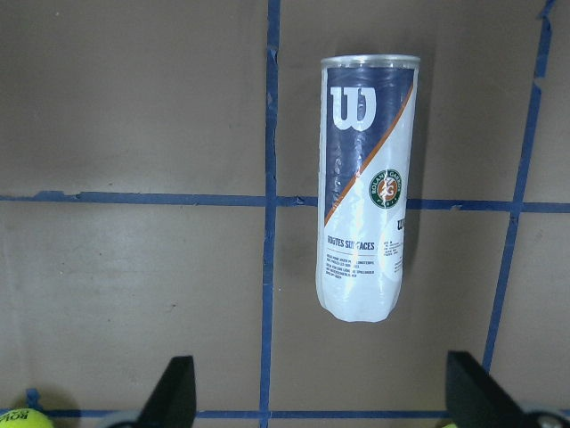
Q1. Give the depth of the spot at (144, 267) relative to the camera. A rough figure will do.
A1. 0.40 meters

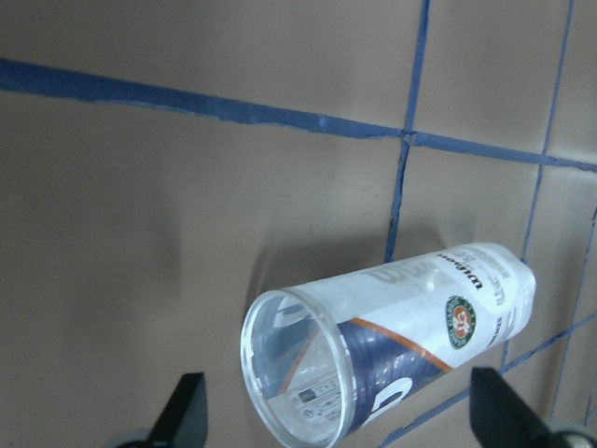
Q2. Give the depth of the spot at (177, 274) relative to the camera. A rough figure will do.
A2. 0.20 meters

